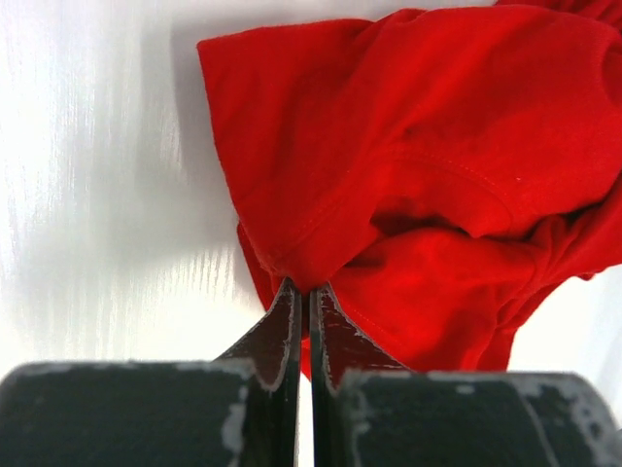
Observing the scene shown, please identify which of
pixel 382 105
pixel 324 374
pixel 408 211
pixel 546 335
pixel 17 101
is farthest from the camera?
pixel 546 335

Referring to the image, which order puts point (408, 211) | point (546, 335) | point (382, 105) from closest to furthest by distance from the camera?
point (382, 105), point (408, 211), point (546, 335)

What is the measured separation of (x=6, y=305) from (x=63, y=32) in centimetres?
8.6

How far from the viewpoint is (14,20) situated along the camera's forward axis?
0.111 metres

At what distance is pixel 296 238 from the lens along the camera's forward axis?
0.141m

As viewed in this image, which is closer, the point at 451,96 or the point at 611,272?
the point at 451,96

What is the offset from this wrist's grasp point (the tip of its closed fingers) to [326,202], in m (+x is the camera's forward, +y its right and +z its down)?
(-0.009, 0.006, -0.029)

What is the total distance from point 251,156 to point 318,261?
1.66 inches

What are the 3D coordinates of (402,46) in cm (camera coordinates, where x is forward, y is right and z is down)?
(14.2, 3.1, -6.3)

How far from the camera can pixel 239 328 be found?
0.591 ft

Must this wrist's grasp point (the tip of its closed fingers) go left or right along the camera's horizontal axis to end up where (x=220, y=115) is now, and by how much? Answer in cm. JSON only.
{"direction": "left", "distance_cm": 2.9}

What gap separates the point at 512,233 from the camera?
0.610 feet

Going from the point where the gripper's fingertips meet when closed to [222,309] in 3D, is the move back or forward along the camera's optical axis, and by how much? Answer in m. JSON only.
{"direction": "forward", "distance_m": 0.023}

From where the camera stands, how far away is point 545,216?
18.8 centimetres

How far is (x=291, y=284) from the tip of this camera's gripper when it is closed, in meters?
0.018

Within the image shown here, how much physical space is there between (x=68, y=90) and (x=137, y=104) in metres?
0.019

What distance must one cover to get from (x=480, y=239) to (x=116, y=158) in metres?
0.145

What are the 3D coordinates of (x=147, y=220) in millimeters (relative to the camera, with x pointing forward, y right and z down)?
(145, -57, -5)

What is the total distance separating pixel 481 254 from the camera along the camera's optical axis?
179 mm

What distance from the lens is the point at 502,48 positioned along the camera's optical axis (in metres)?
0.158

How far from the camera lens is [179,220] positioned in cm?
15.1

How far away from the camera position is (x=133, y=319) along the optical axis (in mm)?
156

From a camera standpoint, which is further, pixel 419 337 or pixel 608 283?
pixel 608 283

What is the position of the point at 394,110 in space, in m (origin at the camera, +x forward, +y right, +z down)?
(0.147, 0.029, -0.043)

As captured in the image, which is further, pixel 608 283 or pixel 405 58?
pixel 608 283

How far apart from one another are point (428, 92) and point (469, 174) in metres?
0.036
